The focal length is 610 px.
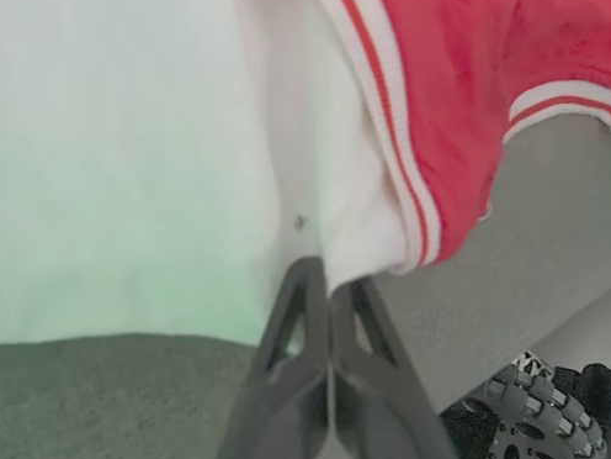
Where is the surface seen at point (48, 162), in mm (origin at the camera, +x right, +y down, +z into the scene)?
(-54, -14, 128)

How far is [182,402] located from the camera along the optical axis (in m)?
0.163

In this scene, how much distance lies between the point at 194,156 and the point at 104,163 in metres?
0.019

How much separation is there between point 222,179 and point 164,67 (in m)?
0.028

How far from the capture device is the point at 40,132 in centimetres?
12.7

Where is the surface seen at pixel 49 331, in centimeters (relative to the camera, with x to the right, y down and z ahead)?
(-5.7, 2.2, 13.9)

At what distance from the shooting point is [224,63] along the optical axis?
0.431 ft

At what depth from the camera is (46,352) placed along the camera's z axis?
0.141m

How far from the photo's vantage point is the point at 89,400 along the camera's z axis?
5.88 inches

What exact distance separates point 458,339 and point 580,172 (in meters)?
0.121

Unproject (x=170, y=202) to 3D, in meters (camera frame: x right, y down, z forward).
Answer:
(-0.030, -0.006, 0.135)

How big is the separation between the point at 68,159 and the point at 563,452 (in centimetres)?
62.2

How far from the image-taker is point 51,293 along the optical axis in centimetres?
13.3

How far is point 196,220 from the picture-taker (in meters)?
0.135

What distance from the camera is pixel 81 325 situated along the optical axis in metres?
0.143

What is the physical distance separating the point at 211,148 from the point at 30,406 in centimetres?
7.1

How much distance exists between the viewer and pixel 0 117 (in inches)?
4.87
